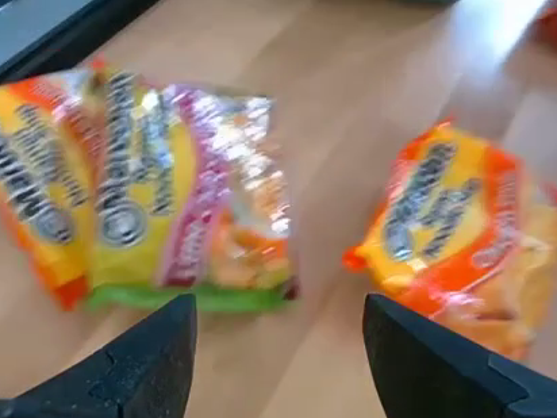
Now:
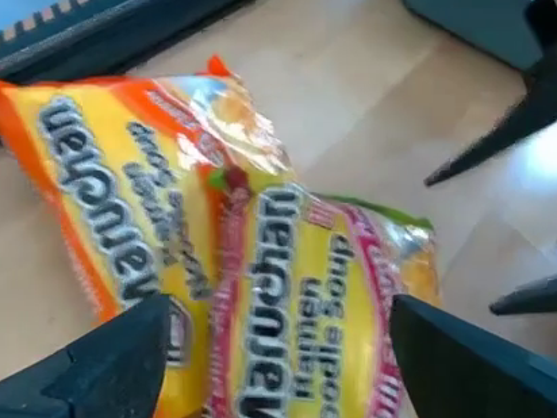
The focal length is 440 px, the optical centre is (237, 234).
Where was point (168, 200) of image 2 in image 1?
[47, 146]
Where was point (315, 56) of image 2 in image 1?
[200, 34]
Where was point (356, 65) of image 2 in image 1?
[237, 32]
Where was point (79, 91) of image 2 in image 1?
out of view
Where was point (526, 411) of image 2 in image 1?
on the gripper
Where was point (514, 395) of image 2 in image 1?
on the gripper
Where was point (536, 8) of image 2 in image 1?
out of view
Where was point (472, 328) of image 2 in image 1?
on the gripper
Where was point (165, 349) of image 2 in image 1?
on the gripper
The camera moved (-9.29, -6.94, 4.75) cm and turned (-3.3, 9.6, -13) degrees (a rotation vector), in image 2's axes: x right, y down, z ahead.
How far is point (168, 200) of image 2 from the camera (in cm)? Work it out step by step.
Match in image 1: (47, 146)
Lens distortion: small
Without the rotation = (47, 146) rotated by (3.3, -9.6, 13) degrees = (-20, 56)
Shift in x = -20 - 168 = -188 px
Pixels from centre = -20 - 237 = -257 px
Depth = (focal length × move right - pixels from centre × move ahead) / shift = (440 × (-9.29) - (-257) × 4.75) / (-188) = (-4087.6 - (-1220.75)) / (-188) = -2866.85 / (-188) = 15.2 cm
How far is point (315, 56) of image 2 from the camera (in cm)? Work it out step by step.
Match in image 1: (200, 34)
Lens distortion: small
Without the rotation = (200, 34) rotated by (3.3, -9.6, 13) degrees = (174, -14)
Shift in x = 174 - 315 = -141 px
Pixels from centre = 174 - 237 = -63 px
Depth = (focal length × move right - pixels from centre × move ahead) / shift = (440 × (-9.29) - (-63) × 4.75) / (-141) = (-4087.6 - (-299.25)) / (-141) = -3788.35 / (-141) = 26.9 cm
